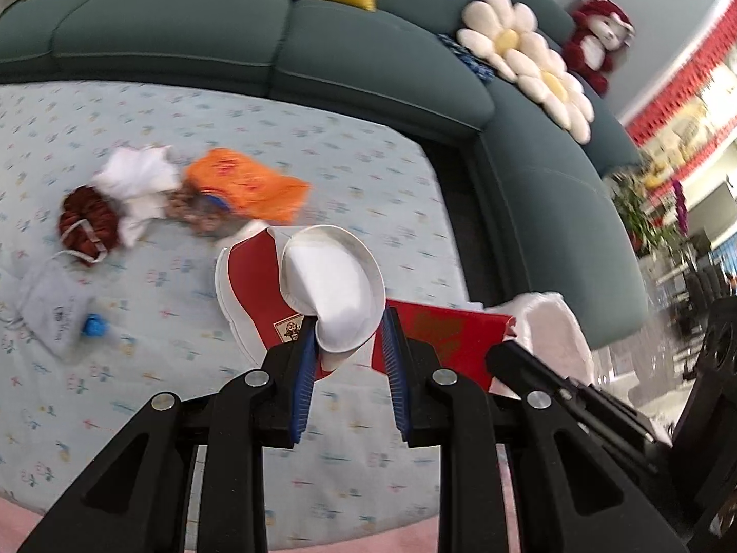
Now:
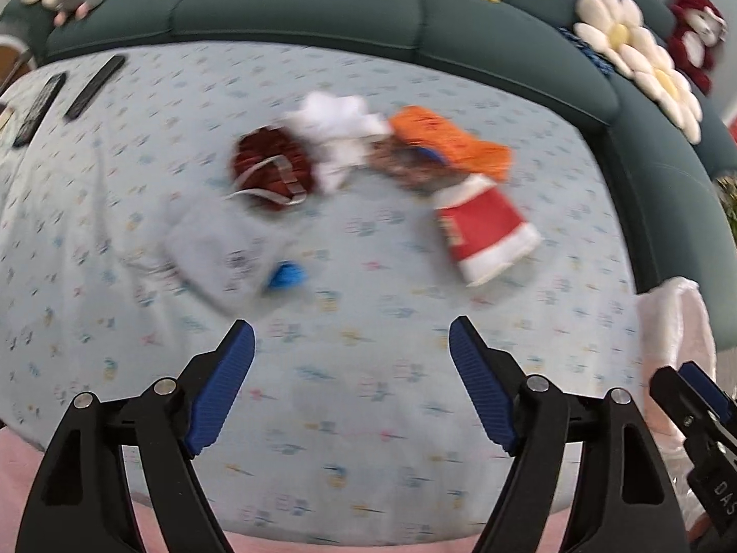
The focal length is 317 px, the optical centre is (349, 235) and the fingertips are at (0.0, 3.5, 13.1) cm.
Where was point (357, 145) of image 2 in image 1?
[154, 198]
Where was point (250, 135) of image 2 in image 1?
[72, 194]
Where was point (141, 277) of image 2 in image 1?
[4, 327]
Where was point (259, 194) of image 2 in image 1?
[74, 254]
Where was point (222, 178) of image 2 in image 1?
[53, 237]
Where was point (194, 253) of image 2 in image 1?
[33, 307]
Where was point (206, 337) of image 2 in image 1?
[49, 378]
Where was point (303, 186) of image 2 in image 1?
[105, 245]
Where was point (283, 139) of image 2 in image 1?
[95, 198]
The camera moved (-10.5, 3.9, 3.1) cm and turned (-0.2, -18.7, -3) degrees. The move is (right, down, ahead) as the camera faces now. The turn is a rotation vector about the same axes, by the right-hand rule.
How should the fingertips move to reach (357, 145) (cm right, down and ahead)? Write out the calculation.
In image 1: (154, 198)
Lens distortion: too large to triangulate
Depth by eye ≈ 29.1 cm
Right of the camera ≈ 0.7 cm
Down from the camera ≈ -8.6 cm
Offset = (right, down, depth) - fingertips = (0.7, -8.6, 29.1) - (0.0, 3.5, 13.1) = (0.7, -12.1, 16.0) cm
If I closed now, would that point be between the fingertips? no
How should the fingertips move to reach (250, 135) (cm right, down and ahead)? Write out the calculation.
In image 1: (72, 194)
Lens distortion: too large to triangulate
Depth by eye ≈ 28.1 cm
Right of the camera ≈ -9.4 cm
Down from the camera ≈ -9.6 cm
Offset = (right, down, depth) - fingertips = (-9.4, -9.6, 28.1) - (0.0, 3.5, 13.1) = (-9.4, -13.1, 15.0) cm
If I closed now, would that point be between the fingertips? no
